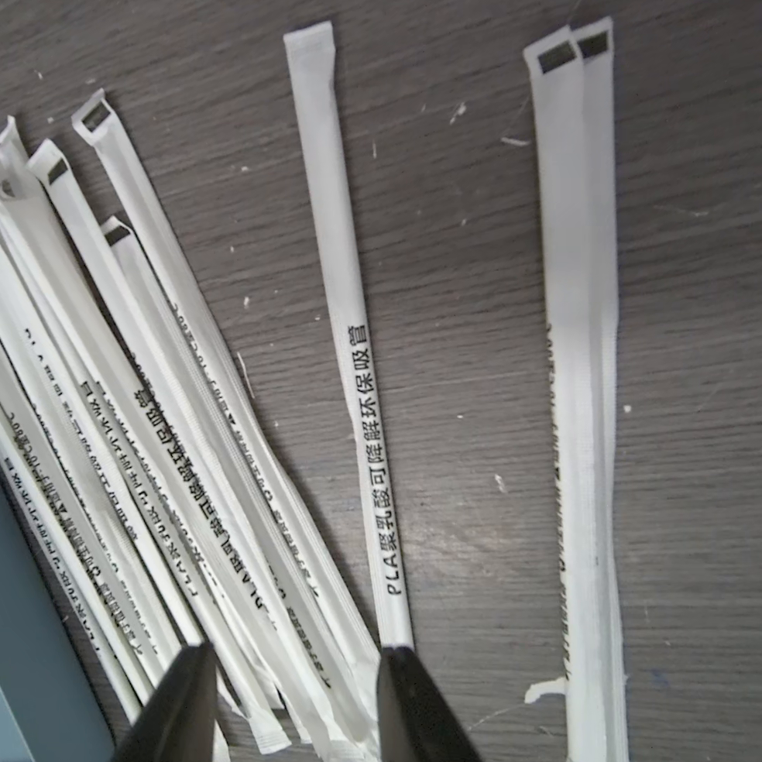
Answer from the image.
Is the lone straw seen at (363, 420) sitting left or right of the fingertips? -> right
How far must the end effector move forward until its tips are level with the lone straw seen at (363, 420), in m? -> 0.089
